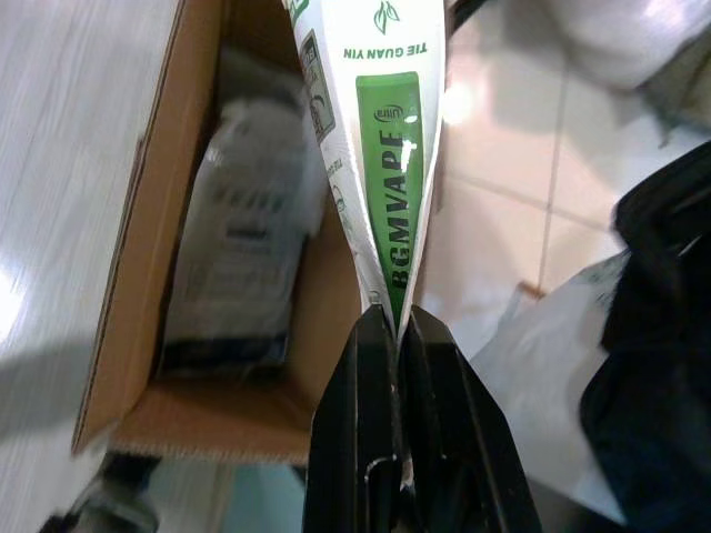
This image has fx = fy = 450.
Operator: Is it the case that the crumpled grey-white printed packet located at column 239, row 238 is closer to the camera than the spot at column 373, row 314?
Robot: Nope
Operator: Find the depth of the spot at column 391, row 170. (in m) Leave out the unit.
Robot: 0.110
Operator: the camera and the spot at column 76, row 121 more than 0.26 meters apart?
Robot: Yep
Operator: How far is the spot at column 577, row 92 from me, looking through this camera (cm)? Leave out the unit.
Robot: 93.4
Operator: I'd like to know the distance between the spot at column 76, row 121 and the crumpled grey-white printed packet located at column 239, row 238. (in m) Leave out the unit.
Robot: 0.302
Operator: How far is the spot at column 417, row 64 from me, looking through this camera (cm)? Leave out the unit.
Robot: 11.4
